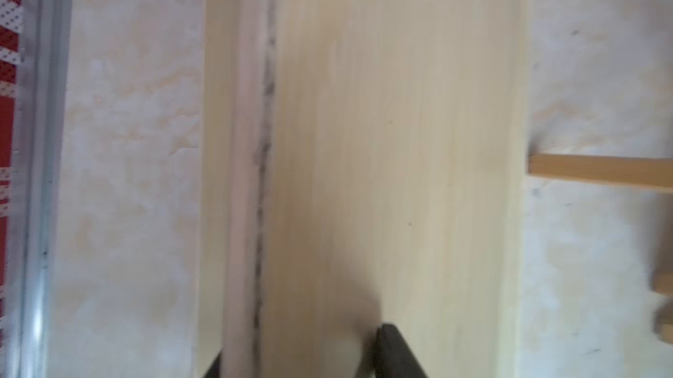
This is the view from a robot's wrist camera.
**Along the direction of approach, how far does the wooden bar near (x=569, y=166) lie ahead of the tips in millimeters? No need to be exact.**
173 millimetres.

**Where does the wooden bar near (x=569, y=166) sit laterally compared with the fingertips in millimeters? No need to be exact.**
Right by 214 millimetres.

